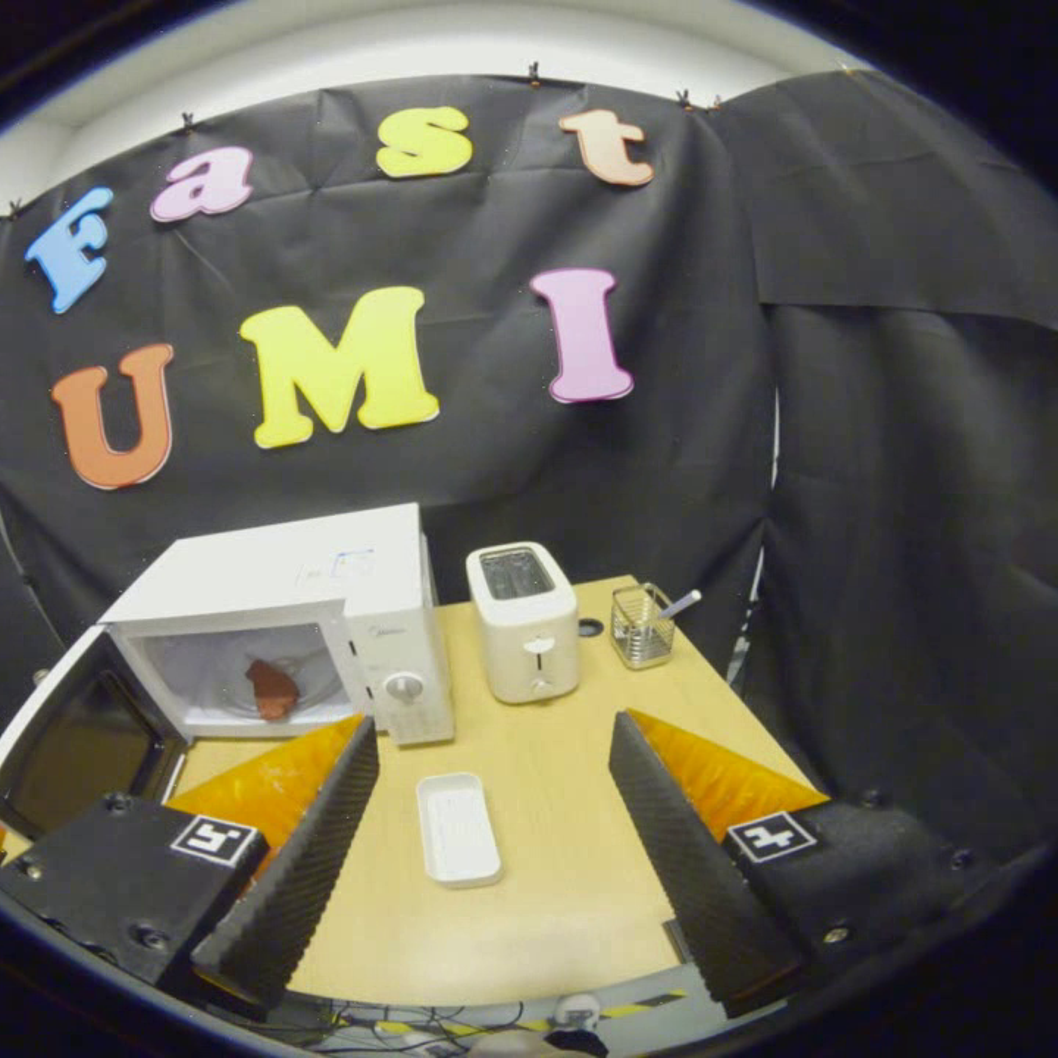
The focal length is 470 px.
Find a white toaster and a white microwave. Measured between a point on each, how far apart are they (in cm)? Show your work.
White toaster: pixel (519, 585), depth ~ 62.7 cm
White microwave: pixel (303, 597), depth ~ 46.5 cm
Difference in the image plane ~ 23.9 cm
Depth difference = 62.7 - 46.5 = 16.2 cm
Distance = sqrt(difference in the image plane**2 + depth difference**2) = sqrt(23.9**2 + 16.2**2) = 28.9 cm
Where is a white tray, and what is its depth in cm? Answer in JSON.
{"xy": [453, 813], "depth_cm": 42.6}
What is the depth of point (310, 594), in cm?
47.1
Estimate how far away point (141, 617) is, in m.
0.437
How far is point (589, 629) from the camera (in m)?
0.761
